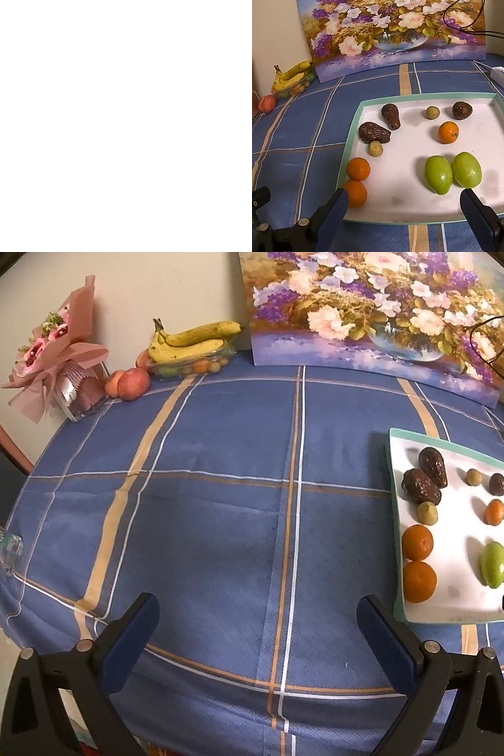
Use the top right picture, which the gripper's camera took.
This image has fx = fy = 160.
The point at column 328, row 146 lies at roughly 30.1 cm from the camera.
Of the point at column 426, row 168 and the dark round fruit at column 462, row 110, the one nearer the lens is the point at column 426, row 168.
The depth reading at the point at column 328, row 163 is 27.0 cm.
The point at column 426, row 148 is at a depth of 23.4 cm.
